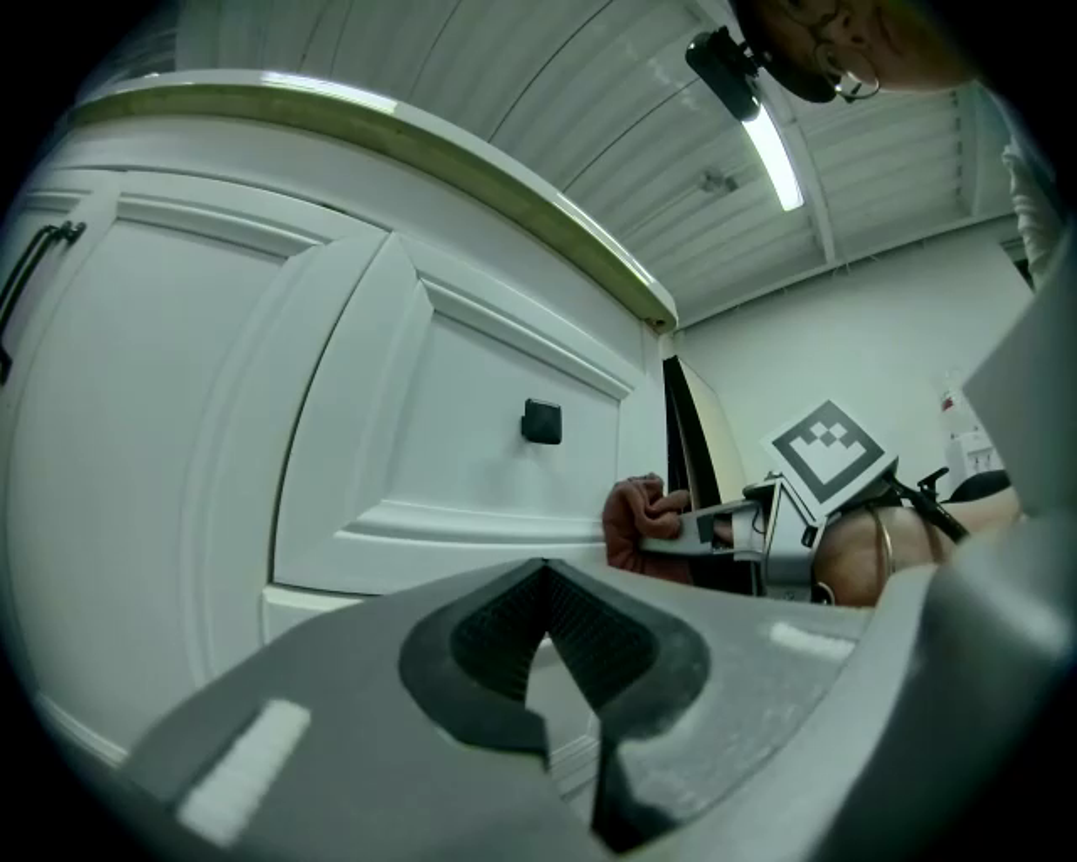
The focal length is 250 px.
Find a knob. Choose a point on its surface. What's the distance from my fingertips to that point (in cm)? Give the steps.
Where the fingertips would meet: pixel (555, 547), depth ~ 11.0 cm
Knob: pixel (541, 421), depth ~ 17.2 cm
Ahead = object depth - fingertip depth = 17.2 - 11.0 = 6.2 cm
Right of the fingertips ~ -0.6 cm
Down from the fingertips ~ -6.0 cm
Straight-line distance = sqrt(ahead**2 + right**2 + down**2) = sqrt(6.2**2 + (-0.6)**2 + (-6.0)**2) = 8.6 cm
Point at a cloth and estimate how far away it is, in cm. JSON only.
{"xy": [636, 526], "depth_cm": 17.9}
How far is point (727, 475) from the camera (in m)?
1.563
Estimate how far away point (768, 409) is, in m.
1.789
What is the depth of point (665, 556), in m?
0.177
